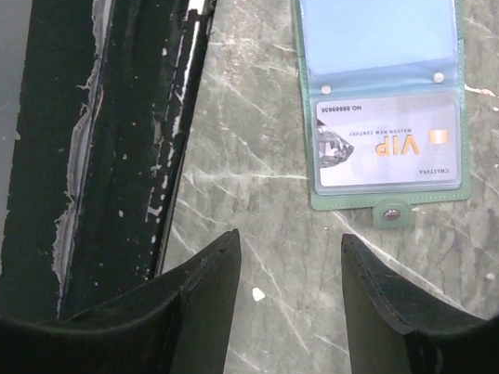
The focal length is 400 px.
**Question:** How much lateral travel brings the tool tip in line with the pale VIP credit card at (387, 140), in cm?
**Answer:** Right: 5.9cm.

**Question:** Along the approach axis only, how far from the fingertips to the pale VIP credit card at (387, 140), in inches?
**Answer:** 4.3in.

